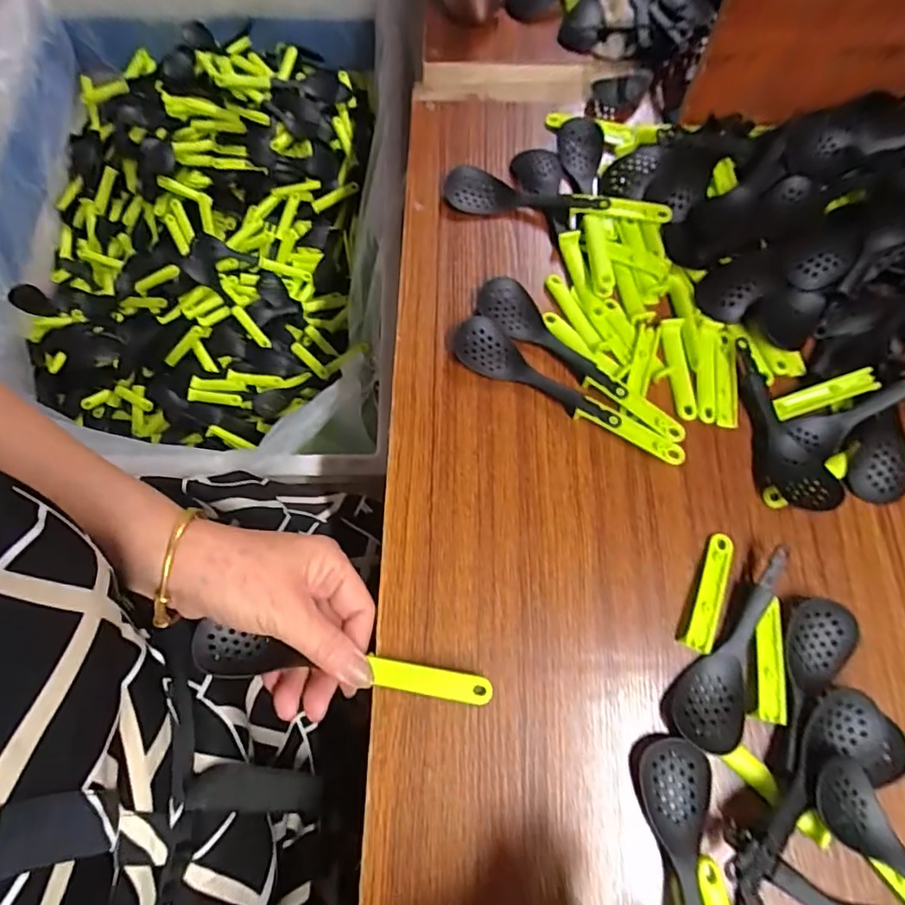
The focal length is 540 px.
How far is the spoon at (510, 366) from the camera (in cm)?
38.1
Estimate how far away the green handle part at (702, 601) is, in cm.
33.9
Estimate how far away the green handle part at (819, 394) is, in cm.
37.5
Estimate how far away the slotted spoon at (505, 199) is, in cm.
43.5
